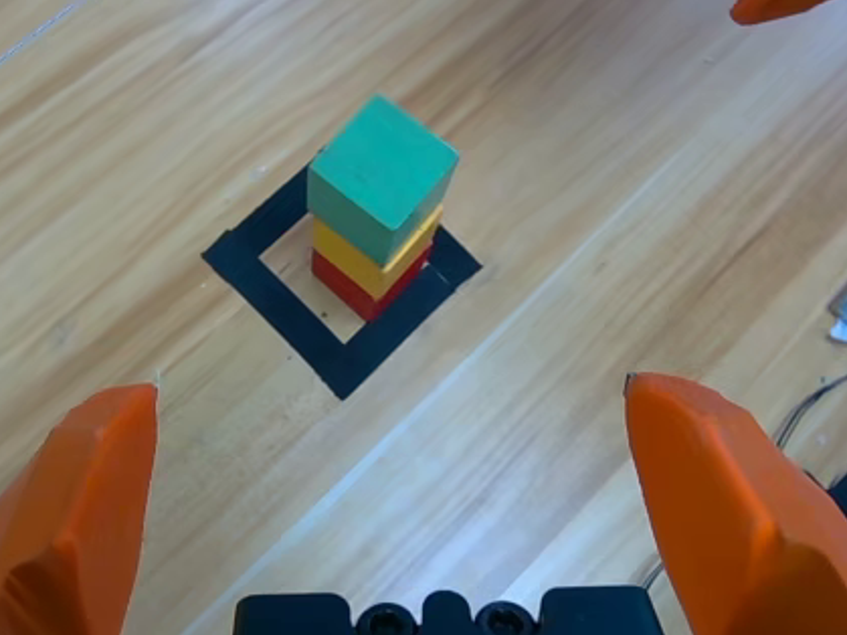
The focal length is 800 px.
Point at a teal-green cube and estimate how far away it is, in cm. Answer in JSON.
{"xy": [379, 178], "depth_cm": 29.1}
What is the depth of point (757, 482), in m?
0.10
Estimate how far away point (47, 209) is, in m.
0.40
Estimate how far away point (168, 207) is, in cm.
40.7
